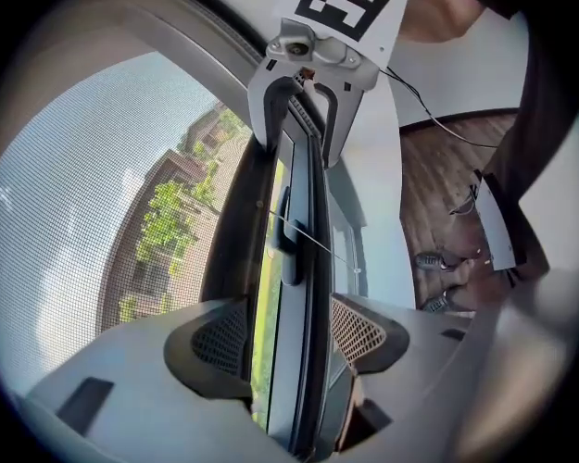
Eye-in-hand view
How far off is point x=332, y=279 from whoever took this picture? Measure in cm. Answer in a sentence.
From where the picture was taken, point x=332, y=279 is about 21.9 centimeters away.

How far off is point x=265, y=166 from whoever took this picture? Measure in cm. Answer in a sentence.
From where the picture was taken, point x=265, y=166 is about 12.2 centimeters away.

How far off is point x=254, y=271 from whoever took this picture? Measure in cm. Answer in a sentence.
From where the picture was taken, point x=254, y=271 is about 9.5 centimeters away.

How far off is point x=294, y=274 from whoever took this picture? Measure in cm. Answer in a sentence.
From where the picture was taken, point x=294, y=274 is about 21.5 centimeters away.

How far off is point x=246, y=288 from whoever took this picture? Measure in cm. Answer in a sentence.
From where the picture was taken, point x=246, y=288 is about 8.9 centimeters away.

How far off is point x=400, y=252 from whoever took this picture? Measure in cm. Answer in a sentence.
From where the picture was taken, point x=400, y=252 is about 76.6 centimeters away.

